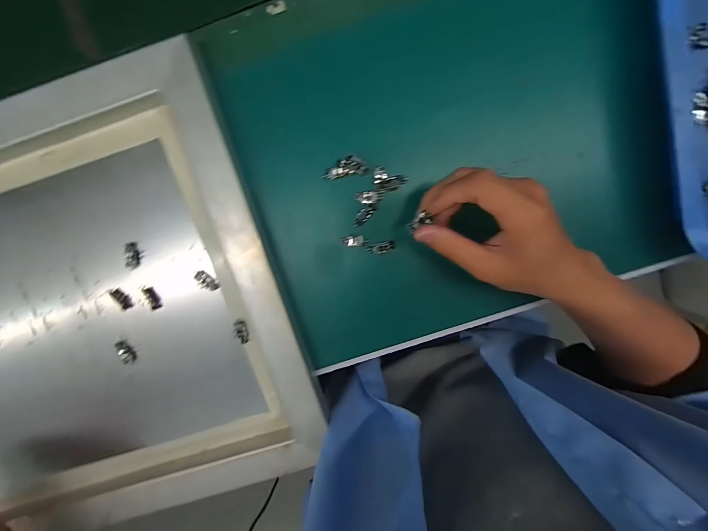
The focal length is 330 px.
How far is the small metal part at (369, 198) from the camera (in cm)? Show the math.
Edges: (355, 198), (383, 196)
Actual size ≈ 2.7 cm
Size in pixels = sqrt((383 - 355)^2 + (198 - 196)^2) = 28 px
Distance = focal length * actual size / size in pixels = 330 * 2.7 / 28 = 31.8 cm
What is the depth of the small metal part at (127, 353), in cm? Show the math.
Edges: (119, 340), (133, 363)
Actual size ≈ 2.7 cm
Size in pixels = sqrt((133 - 119)^2 + (363 - 340)^2) = 27 px
Distance = focal length * actual size / size in pixels = 330 * 2.7 / 27 = 33.0 cm
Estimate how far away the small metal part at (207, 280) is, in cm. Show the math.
Edges: (195, 272), (218, 289)
Actual size ≈ 2.8 cm
Size in pixels = sqrt((218 - 195)^2 + (289 - 272)^2) = 29 px
Distance = focal length * actual size / size in pixels = 330 * 2.8 / 29 = 31.9 cm
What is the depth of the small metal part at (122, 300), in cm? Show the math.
Edges: (112, 289), (130, 308)
Actual size ≈ 2.7 cm
Size in pixels = sqrt((130 - 112)^2 + (308 - 289)^2) = 26 px
Distance = focal length * actual size / size in pixels = 330 * 2.7 / 26 = 34.3 cm
